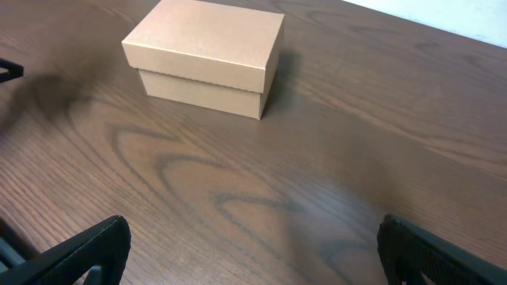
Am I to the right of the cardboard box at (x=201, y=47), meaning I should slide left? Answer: Yes.
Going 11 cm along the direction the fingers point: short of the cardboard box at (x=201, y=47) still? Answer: Yes.
